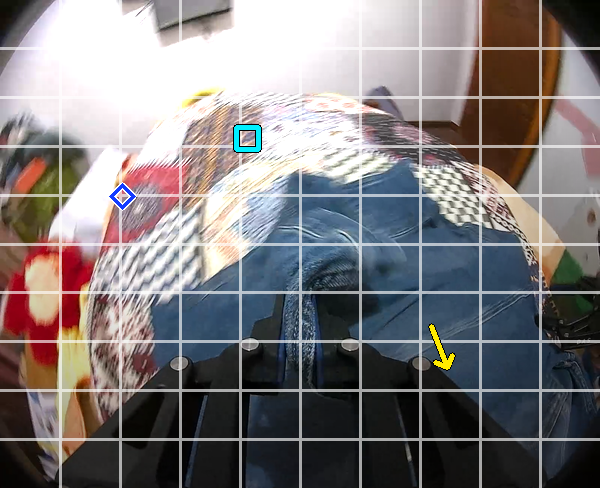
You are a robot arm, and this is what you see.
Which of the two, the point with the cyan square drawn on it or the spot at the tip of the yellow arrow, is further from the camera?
the point with the cyan square drawn on it
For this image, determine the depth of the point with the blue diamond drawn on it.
approximately 36.0 centimeters
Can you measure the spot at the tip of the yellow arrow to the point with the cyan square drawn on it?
approximately 50.6 centimeters
